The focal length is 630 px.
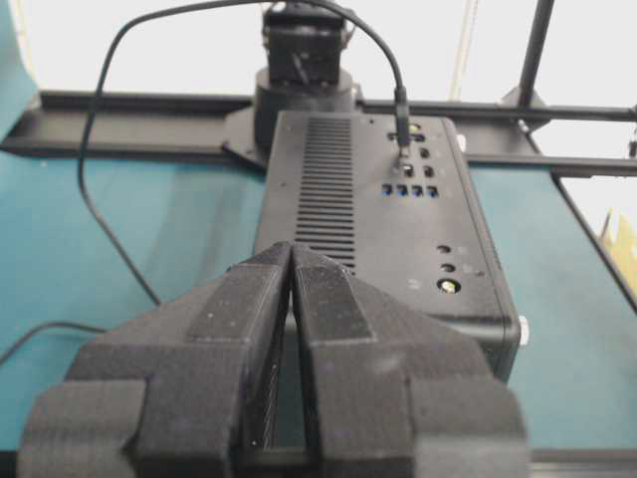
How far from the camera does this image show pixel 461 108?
0.840 metres

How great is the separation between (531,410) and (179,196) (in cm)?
39.9

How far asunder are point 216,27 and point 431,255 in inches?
30.16

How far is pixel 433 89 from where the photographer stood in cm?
101.8

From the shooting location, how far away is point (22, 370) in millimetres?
469

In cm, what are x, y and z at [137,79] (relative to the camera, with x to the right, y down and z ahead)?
(-27.1, -25.0, 101.3)

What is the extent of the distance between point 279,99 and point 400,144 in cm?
29.5

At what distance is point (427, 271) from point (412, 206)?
0.059 metres

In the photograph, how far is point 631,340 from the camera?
515mm

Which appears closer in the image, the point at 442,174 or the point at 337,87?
the point at 442,174

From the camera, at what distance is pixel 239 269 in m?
0.104

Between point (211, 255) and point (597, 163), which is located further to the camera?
point (597, 163)

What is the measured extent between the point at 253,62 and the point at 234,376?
0.989 metres

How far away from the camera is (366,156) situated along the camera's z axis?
39.4 cm

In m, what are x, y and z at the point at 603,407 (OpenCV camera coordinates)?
(0.216, 0.125, 0.458)

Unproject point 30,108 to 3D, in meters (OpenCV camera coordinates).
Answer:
(-0.362, -0.167, 0.826)

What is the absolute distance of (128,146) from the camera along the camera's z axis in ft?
2.404

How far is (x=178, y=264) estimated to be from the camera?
0.570 m

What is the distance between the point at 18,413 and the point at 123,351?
1.399ft

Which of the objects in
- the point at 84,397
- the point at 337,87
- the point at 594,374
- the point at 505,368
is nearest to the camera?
the point at 84,397

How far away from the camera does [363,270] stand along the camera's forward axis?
11.76 inches

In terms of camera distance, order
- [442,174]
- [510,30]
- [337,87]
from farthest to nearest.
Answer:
[510,30], [337,87], [442,174]

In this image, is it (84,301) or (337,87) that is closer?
(84,301)
